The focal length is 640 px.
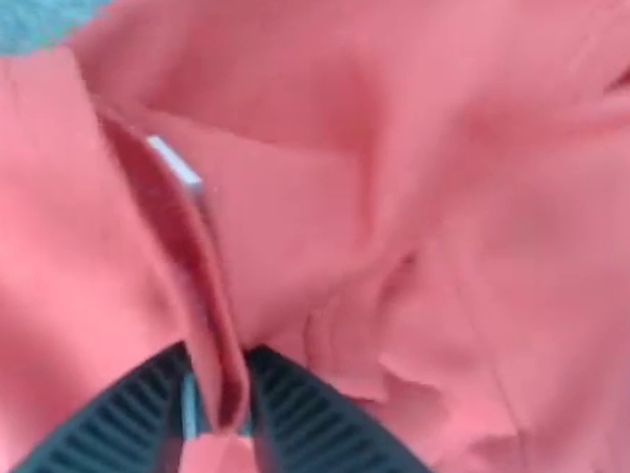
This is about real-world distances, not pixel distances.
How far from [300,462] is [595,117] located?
0.346 ft

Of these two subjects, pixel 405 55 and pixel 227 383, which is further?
pixel 405 55

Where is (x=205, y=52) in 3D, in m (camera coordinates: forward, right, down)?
(0.149, -0.026, -0.043)

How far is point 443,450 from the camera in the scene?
170 mm

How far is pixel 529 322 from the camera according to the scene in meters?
0.16

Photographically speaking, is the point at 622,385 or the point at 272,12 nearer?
the point at 272,12

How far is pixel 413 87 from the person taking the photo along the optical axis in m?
0.15

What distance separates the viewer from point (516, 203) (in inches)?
6.25

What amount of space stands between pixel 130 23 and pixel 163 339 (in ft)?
0.24

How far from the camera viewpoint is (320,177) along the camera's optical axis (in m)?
0.16

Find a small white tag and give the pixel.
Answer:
[179, 165]

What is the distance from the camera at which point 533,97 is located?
0.497ft

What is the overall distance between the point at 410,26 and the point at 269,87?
0.114 feet

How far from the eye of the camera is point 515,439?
168 mm

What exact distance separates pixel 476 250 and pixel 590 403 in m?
0.05

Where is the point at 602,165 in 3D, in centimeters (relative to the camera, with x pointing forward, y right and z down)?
(15.6, 6.6, -1.6)

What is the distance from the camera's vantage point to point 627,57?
0.15 metres

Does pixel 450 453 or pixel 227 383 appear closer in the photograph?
pixel 227 383
